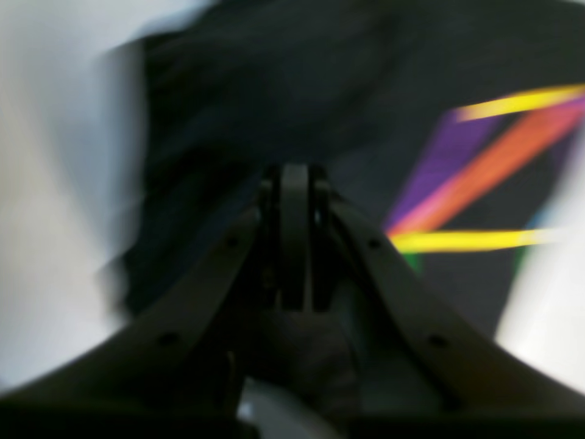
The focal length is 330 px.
Which has the lower depth value, the point at [537, 46] or the point at [138, 49]? Answer: The closer one is the point at [537, 46].
What's the range from the camera to the point at [229, 278]? Answer: Approximately 7.2 cm.
farther from camera: the point at [477, 316] or the point at [65, 67]? Answer: The point at [65, 67] is further.
Can you tell me whether the point at [458, 92] or the point at [142, 52] is closer to the camera? Answer: That's the point at [458, 92].
